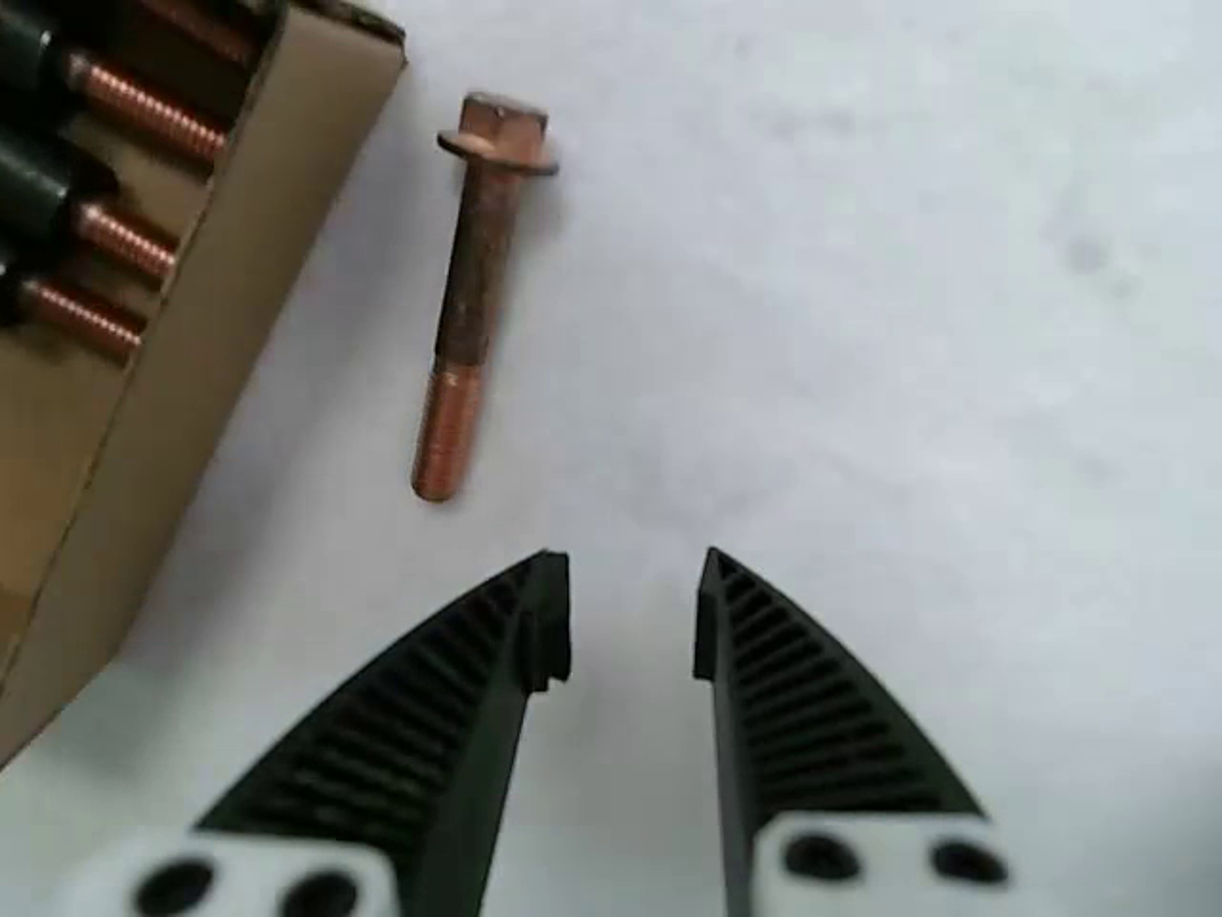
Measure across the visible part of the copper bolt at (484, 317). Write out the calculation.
Actual span ~ 7.0 cm
Opposite edges: (475, 445), (501, 98)
Apparent span = sqrt((501 - 475)**2 + (445 - 98)**2) = 348 px
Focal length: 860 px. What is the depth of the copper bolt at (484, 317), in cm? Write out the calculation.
Distance = focal length * actual span / apparent span = 860 * 7.0 / 348 = 17.3 cm
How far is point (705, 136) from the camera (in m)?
0.17
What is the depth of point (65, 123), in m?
0.17
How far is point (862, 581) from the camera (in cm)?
18.9
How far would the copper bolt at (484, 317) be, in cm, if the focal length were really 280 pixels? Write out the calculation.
Distance = focal length * actual span / apparent span = 280 * 7.0 / 348 = 5.6 cm
